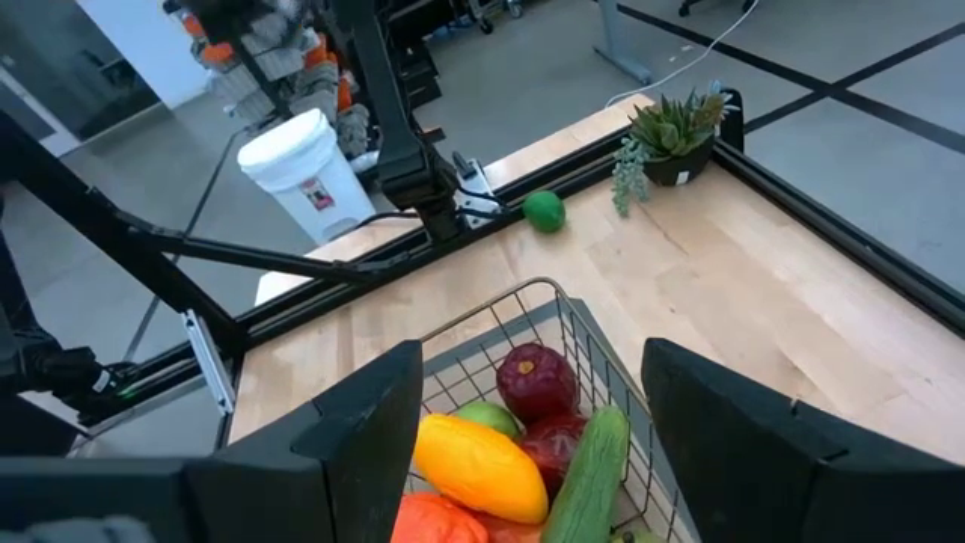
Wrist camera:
If I'm the end effector, what's the offset to the cucumber located at [581, 513] from my fingertips? Tell me briefly. Answer: It's 51 mm to the right, 194 mm down and 139 mm forward.
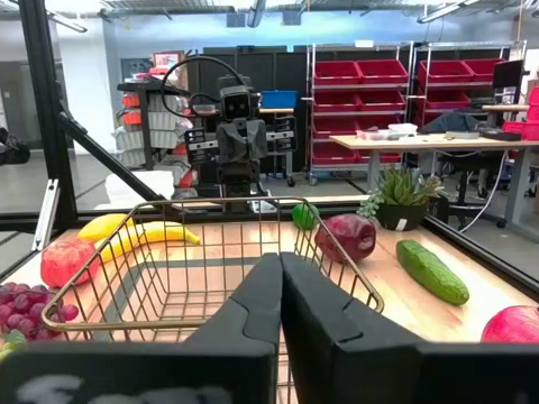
If I'm the end effector, what's the offset to the red apple located at [523, 323] from my fingertips? Tell me briefly. Answer: It's 215 mm to the right, 135 mm down and 140 mm forward.
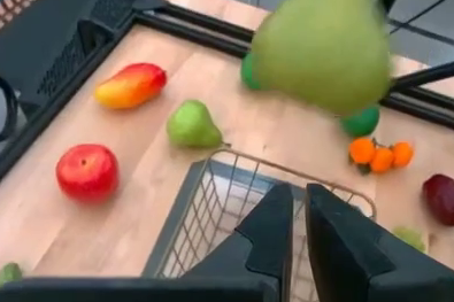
If I'm the end effector, what's the offset to the light green fruit located at [321, 41] from my fingertips? Tell me briefly. Answer: It's 17 mm to the right, 36 mm up and 83 mm forward.
